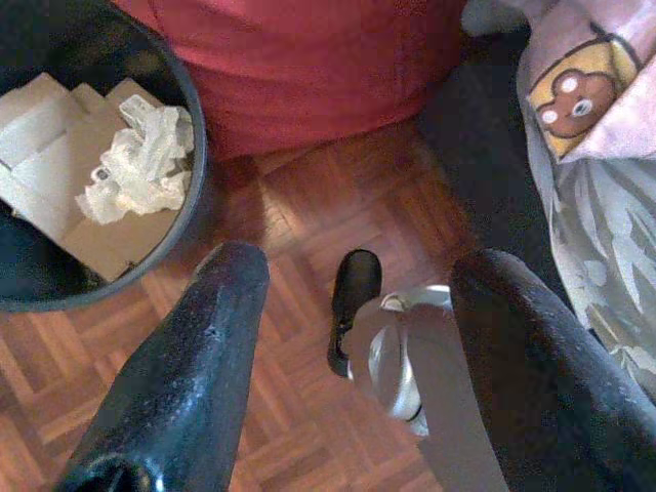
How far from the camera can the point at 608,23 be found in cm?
26.3

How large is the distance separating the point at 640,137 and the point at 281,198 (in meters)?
0.490

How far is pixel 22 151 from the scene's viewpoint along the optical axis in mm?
472

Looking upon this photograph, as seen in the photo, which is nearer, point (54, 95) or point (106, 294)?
point (106, 294)

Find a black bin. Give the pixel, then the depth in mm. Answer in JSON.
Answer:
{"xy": [190, 205], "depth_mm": 409}

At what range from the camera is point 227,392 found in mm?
66

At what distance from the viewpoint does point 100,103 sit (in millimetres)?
496

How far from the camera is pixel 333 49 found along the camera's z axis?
41.0 centimetres

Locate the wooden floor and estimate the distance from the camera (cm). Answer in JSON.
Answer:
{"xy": [297, 409], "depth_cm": 65.1}

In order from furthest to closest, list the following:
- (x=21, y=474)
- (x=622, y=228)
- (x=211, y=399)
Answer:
(x=21, y=474)
(x=622, y=228)
(x=211, y=399)

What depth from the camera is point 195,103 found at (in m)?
0.388

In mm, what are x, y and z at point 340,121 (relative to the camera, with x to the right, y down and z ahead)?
(18, -164, 544)

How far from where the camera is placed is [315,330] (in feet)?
2.164

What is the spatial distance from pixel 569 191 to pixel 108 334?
2.181 feet

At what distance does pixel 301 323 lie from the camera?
2.162 ft

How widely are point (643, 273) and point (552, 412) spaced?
0.394m

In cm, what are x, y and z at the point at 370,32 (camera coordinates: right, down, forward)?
(4.3, -20.9, 40.3)

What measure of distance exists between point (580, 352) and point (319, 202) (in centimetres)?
61.5

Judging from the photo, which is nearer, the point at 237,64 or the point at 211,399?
the point at 211,399
